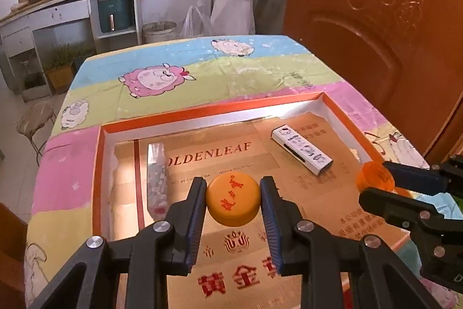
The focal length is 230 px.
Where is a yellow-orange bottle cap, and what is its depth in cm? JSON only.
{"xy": [232, 199], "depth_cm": 10.9}
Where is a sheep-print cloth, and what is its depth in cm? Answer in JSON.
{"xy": [199, 63], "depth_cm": 41.3}
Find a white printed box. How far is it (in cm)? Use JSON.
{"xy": [300, 149], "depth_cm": 24.0}
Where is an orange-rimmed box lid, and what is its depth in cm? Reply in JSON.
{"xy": [215, 112], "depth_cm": 26.9}
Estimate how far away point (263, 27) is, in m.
1.50
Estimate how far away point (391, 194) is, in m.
0.11
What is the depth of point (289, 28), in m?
0.95
